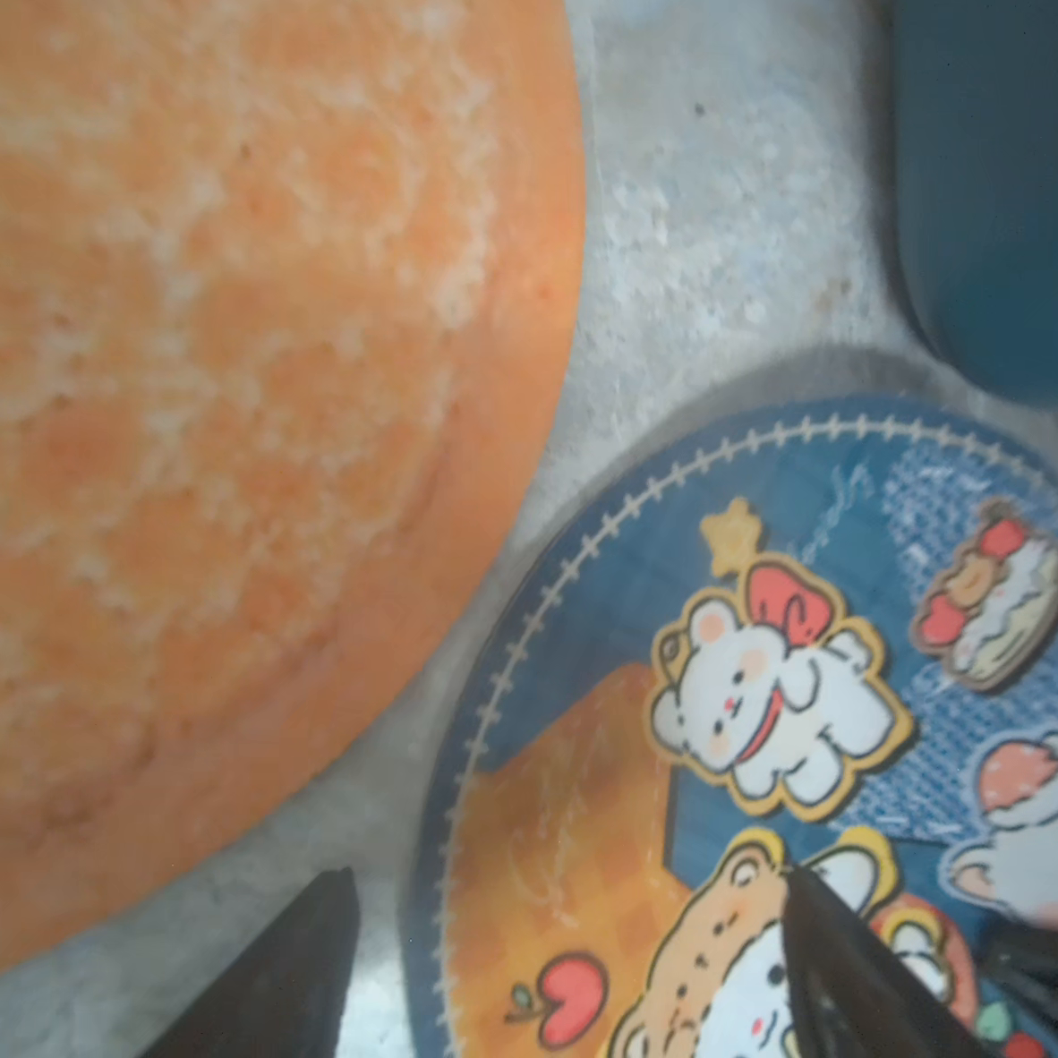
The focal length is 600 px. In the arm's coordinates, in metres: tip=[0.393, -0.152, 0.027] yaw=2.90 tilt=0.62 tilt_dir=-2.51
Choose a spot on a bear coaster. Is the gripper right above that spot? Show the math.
Bear coaster: at (794, 668)
Going straight down, the gripper lands at: (551, 843)
Gap right in the image ≈ 0.053 m
Gap up in the image ≈ 0.024 m
Image right, in the arm's axes = (cos(yaw), sin(yaw)) = (cos(2.90), sin(2.90)) = (-0.971, 0.239)
Image up, in the arm's axes = (-sin(yaw), cos(yaw)) = (-0.239, -0.971)
Move = gap right × image right + gap up × image up = 0.053 × (-0.971, 0.239) + 0.024 × (-0.239, -0.971) = (-0.057, -0.011) m
Goal = tip + move = (0.393, -0.152) + (-0.057, -0.011) = (0.336, -0.163) m
Distance to move = √((-0.057)² + (-0.011)²) = 0.058 m
Lined up (within 0.02 m)? 0.058 ≥ 0.02, so no
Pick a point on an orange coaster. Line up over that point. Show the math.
Orange coaster: at (161, 246)
Going straight down, the gripper lands at: (551, 843)
Gap right in the image ≈ -0.055 m
Gap up in the image ≈ 0.085 m
Image right, in the arm's axes = (cos(yaw), sin(yaw)) = (cos(2.90), sin(2.90)) = (-0.971, 0.239)
Image up, in the arm's axes = (-sin(yaw), cos(yaw)) = (-0.239, -0.971)
Move = gap right × image right + gap up × image up = -0.055 × (-0.971, 0.239) + 0.085 × (-0.239, -0.971) = (0.033, -0.096) m
Goal = tip + move = (0.393, -0.152) + (0.033, -0.096) = (0.426, -0.248) m
Distance to move = √(0.033² + (-0.096)²) = 0.102 m
Lined up already (within 0.02 m)? 0.102 ≥ 0.02, so no
